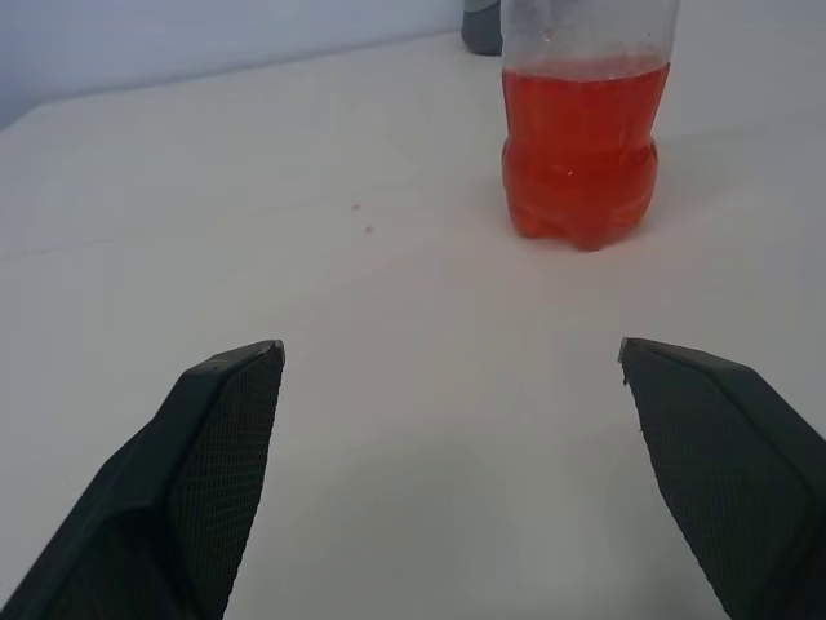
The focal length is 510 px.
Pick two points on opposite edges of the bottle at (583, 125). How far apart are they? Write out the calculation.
Real span ≈ 5.5 cm
Endpoints: (507, 125), (652, 125)
Span in pixels = 652 - 507 = 145 px
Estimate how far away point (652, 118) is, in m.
0.194
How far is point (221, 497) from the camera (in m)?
0.070
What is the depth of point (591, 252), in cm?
21.2
